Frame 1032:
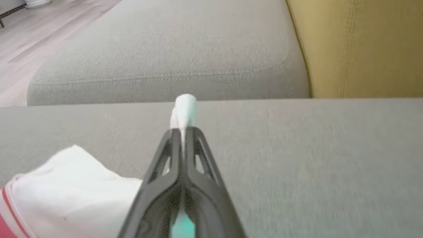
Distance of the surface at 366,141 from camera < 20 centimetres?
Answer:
nope
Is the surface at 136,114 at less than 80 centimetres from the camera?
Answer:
yep
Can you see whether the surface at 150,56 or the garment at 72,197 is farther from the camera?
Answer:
the surface at 150,56
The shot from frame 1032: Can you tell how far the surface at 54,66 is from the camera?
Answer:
roughly 57.5 centimetres
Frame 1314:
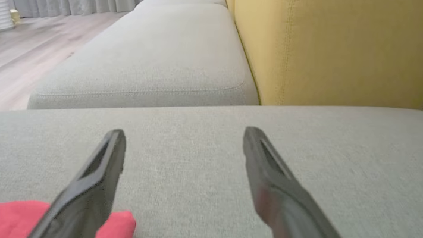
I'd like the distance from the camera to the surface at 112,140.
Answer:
roughly 9.9 centimetres
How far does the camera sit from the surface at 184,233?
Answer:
roughly 25.9 centimetres
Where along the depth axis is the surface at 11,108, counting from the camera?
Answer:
roughly 133.3 centimetres
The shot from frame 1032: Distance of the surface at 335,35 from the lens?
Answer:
roughly 42.0 centimetres
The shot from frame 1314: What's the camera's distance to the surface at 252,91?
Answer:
roughly 69.5 centimetres
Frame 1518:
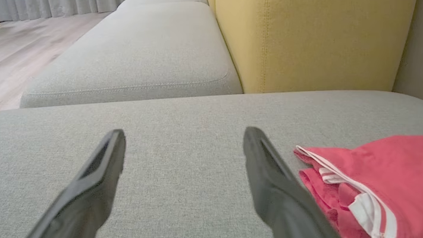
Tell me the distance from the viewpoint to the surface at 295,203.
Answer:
roughly 7.9 centimetres
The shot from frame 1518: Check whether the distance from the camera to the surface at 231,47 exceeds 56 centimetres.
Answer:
yep
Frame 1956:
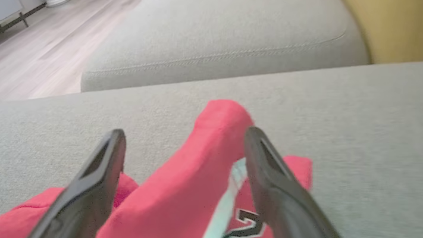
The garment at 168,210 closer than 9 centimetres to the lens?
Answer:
nope
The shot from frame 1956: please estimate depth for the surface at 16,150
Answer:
roughly 31.4 centimetres
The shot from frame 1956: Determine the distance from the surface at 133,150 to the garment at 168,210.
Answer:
roughly 14.7 centimetres
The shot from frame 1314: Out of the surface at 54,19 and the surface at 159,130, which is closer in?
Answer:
the surface at 159,130
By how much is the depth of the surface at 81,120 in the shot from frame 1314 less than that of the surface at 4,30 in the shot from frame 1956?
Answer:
224.4 centimetres
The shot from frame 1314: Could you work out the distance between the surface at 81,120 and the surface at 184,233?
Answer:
roughly 28.3 centimetres
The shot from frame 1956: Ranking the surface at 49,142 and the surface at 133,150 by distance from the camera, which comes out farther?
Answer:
the surface at 49,142
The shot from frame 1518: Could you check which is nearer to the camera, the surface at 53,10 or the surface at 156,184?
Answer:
the surface at 156,184
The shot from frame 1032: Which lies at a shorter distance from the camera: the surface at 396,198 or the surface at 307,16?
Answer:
the surface at 396,198
